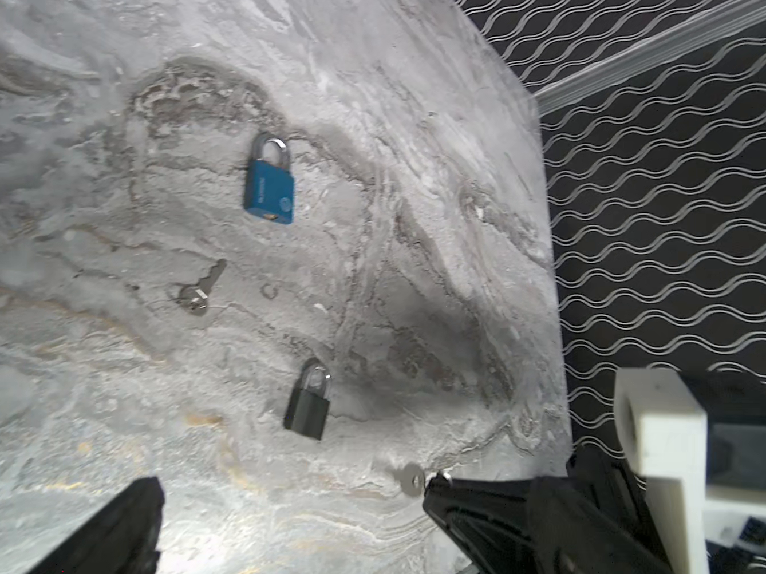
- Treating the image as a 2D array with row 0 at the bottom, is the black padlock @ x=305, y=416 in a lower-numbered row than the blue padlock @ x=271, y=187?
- yes
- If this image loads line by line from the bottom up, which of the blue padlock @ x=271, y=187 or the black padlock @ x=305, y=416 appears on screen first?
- the black padlock
